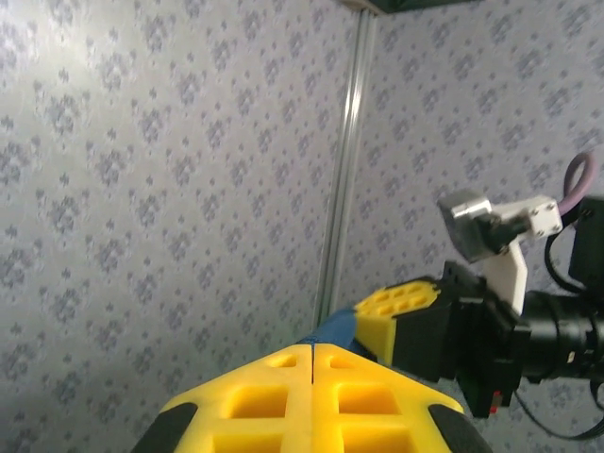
sensor-to-point 464,210 distance: 9 in
measured depth of point 300,433: 2 in
measured depth of point 289,95: 30 in
closest to lens, point 217,87 or point 86,131: Point 86,131
point 464,218 observed depth: 9 in
measured depth of point 470,239: 9 in
3D dist point 464,210 to point 289,95: 24 in
